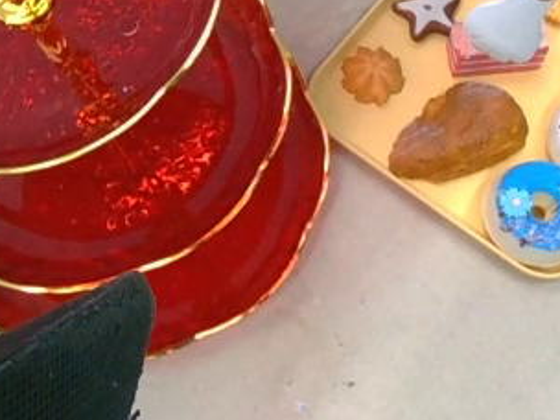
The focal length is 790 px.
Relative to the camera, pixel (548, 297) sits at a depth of 0.494 meters.
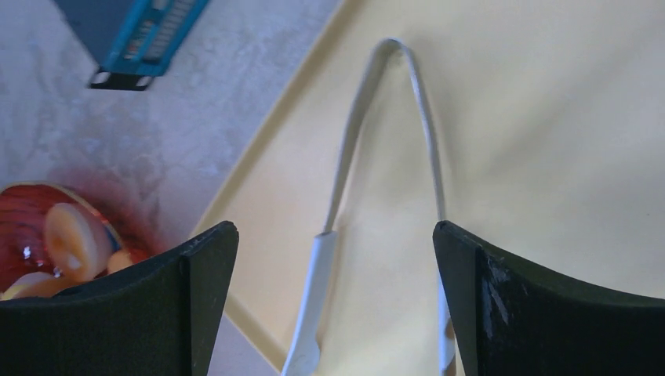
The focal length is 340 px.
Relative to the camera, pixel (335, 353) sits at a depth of 0.239 meters.
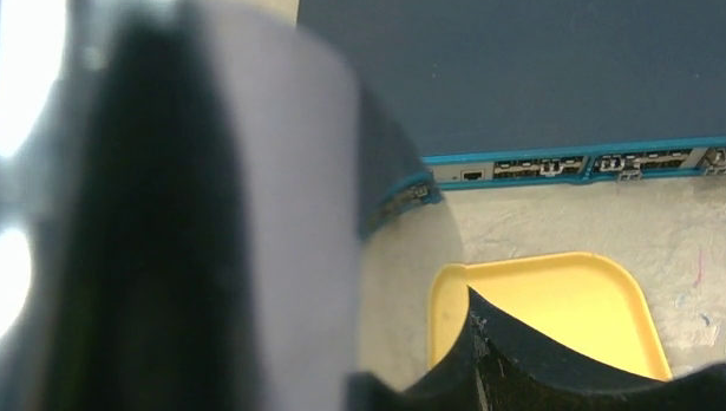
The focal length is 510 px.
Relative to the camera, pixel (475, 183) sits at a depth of 0.371 meters.
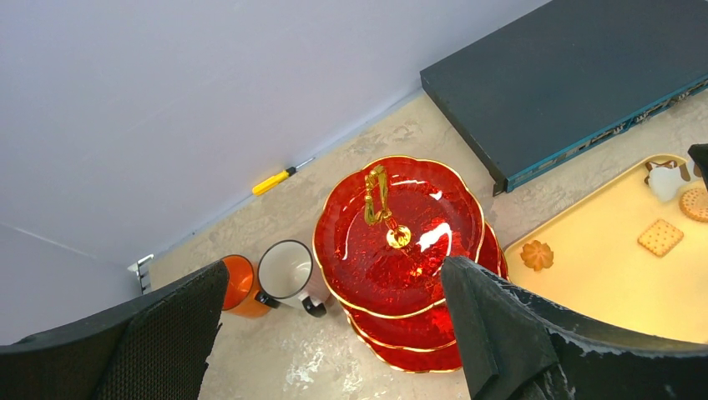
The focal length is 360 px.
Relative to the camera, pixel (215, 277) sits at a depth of 0.132 meters.
